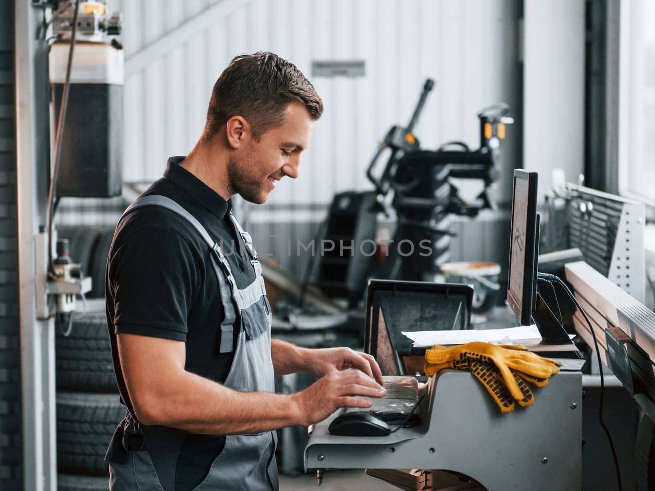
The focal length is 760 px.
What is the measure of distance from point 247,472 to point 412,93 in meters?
4.21

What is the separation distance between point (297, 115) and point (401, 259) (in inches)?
124

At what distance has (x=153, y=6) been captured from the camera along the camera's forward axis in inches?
208

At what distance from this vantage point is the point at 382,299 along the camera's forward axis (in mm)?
2032

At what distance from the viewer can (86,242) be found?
4619 mm

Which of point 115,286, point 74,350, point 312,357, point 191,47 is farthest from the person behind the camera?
point 191,47

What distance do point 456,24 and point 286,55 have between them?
1199 mm

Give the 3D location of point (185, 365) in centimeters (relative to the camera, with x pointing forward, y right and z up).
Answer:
(132, -25, -21)

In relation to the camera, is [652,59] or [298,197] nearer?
[652,59]

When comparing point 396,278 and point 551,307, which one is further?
point 396,278

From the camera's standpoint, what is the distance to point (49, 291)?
2.51 meters

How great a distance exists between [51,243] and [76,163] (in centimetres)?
28

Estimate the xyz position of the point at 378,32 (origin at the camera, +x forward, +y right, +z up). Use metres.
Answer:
(5.27, 0.35, 1.48)

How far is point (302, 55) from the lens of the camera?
5308 mm

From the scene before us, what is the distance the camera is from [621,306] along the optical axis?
171cm

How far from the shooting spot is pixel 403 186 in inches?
173

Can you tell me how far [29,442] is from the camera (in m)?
2.54

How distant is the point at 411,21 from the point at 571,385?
14.1ft

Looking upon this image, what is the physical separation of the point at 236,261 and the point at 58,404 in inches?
67.2

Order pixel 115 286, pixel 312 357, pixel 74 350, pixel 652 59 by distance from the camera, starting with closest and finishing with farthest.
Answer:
pixel 115 286 → pixel 312 357 → pixel 74 350 → pixel 652 59

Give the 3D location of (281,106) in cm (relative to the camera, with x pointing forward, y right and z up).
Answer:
(142, -9, 26)

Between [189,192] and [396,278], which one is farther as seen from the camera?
[396,278]

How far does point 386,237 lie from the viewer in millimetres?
5103
